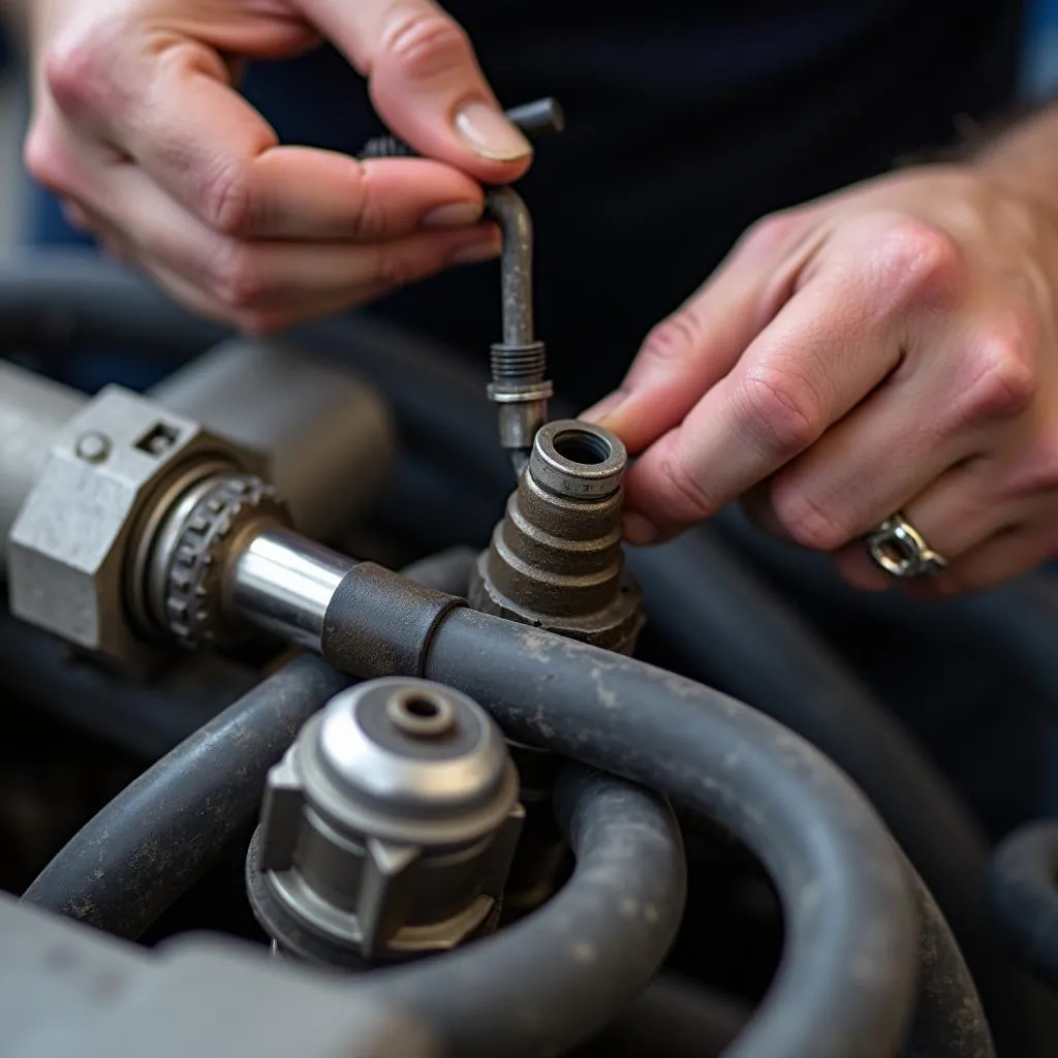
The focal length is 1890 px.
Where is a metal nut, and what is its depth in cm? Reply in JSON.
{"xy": [101, 518], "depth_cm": 42.6}
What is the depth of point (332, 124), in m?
0.590
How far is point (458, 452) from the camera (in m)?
0.563
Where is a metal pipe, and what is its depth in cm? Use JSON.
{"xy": [515, 263], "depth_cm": 45.5}
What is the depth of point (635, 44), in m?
0.603
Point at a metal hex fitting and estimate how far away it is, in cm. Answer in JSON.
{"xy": [385, 827], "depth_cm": 32.5}
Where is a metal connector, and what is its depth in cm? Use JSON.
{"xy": [521, 340], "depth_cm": 44.8}
